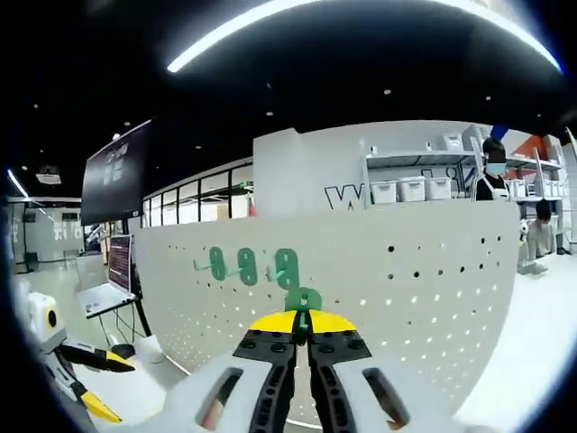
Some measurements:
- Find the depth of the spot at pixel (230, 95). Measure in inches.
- 78.1 inches.
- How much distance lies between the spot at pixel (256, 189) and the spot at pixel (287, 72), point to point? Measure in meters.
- 1.776 meters.
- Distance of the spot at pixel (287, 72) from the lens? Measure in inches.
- 67.0 inches.
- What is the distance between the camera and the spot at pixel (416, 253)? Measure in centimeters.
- 14.9 centimeters.
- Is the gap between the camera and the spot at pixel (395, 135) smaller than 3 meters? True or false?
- True.
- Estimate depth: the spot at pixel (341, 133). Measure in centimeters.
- 258.6 centimeters.
